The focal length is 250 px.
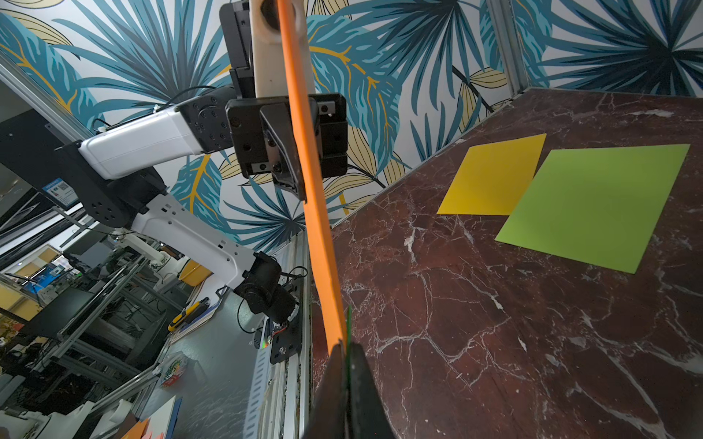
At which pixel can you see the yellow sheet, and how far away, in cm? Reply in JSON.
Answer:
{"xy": [494, 178], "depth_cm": 48.7}

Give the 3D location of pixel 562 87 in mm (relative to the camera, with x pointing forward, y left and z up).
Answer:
(581, -514, 283)

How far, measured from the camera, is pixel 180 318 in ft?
2.662

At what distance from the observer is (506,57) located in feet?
2.140

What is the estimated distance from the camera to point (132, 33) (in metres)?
0.545

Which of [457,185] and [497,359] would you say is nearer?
[497,359]

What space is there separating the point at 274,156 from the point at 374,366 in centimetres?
31.8

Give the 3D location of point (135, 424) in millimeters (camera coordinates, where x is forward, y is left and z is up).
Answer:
(543, 462, -430)

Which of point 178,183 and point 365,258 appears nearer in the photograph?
point 365,258

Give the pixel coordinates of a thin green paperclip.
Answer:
[348, 326]

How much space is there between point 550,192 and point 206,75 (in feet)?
2.464

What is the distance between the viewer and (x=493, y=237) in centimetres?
39.9

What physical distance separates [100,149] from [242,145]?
0.263 m

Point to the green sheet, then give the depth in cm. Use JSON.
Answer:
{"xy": [593, 205], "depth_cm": 34.2}

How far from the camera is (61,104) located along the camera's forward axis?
58.8cm

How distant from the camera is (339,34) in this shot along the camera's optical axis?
1.958 ft

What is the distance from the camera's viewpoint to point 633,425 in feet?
0.671

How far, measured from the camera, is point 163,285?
1.238 meters

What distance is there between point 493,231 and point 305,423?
40.7cm

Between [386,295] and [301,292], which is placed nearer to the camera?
[386,295]
